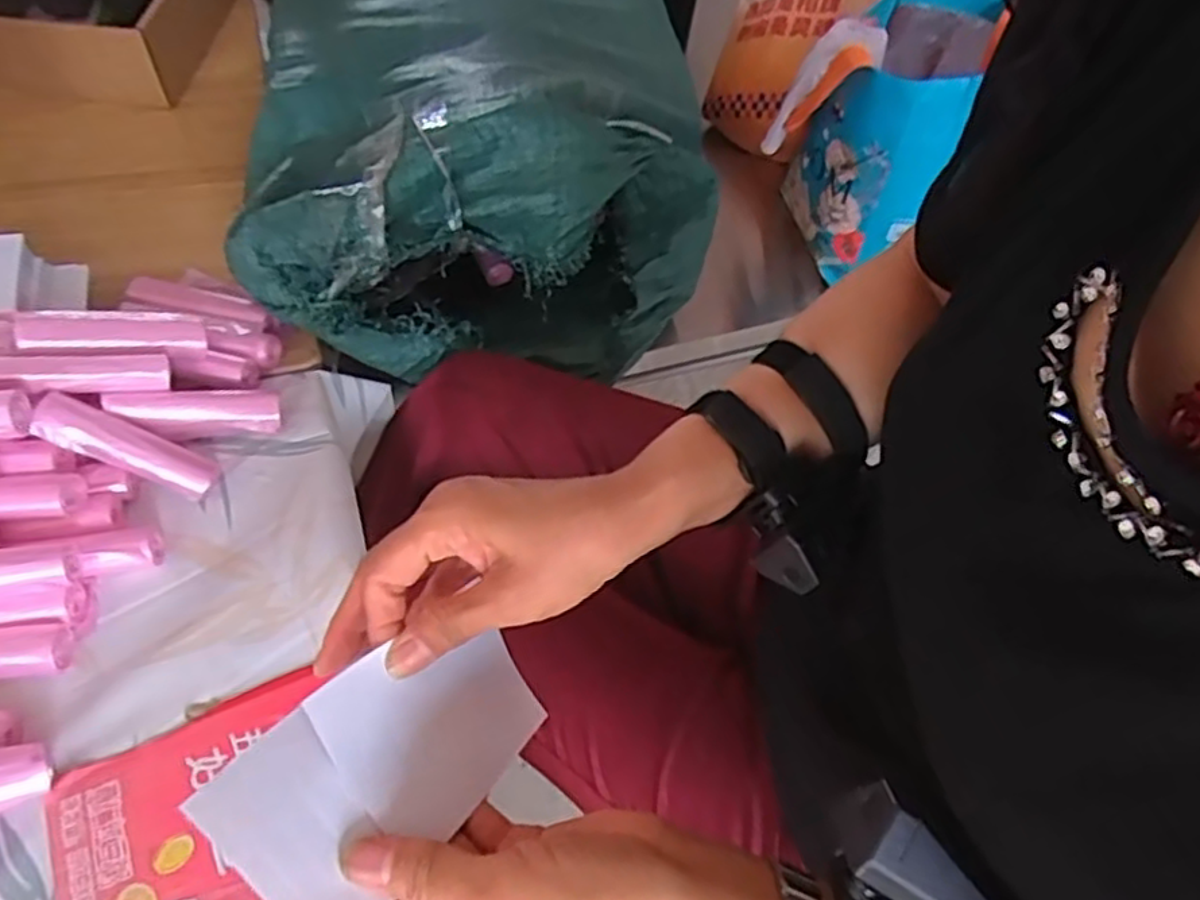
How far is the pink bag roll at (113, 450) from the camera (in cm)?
57.3
